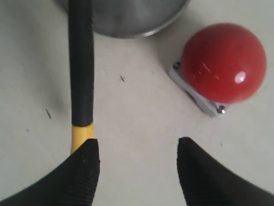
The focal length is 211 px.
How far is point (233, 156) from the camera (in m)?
0.255
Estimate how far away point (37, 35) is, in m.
0.288
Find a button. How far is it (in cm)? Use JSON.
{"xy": [224, 63], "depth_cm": 21.1}
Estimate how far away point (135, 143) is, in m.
0.259
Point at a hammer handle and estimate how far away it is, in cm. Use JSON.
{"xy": [81, 64], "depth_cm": 18.2}
